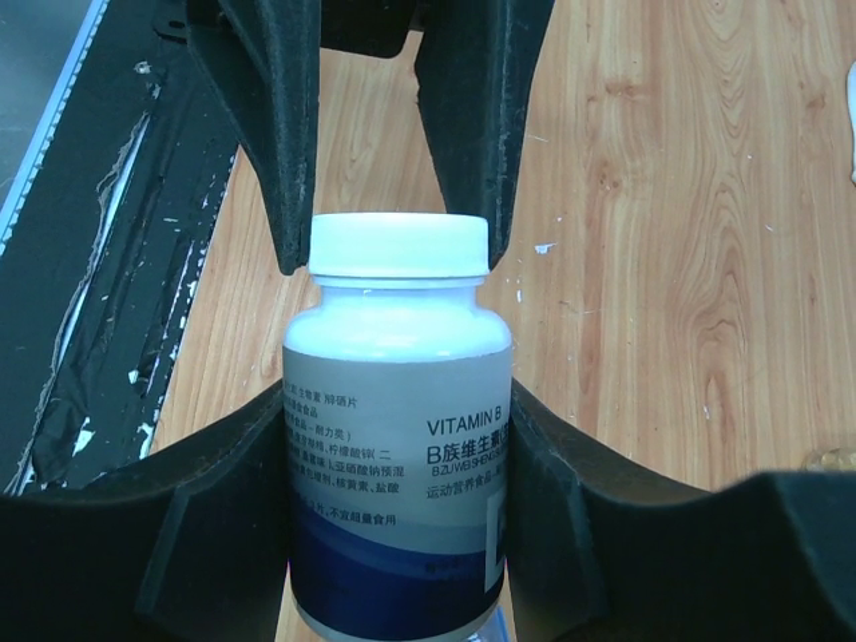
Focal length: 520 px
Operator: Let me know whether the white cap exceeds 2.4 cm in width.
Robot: No
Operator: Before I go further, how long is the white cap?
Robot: I'd say 3.5 cm.
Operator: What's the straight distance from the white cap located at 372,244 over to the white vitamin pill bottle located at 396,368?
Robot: Around 2.3 cm, point to point.
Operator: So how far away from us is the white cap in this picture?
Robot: Estimated at 9.6 cm.
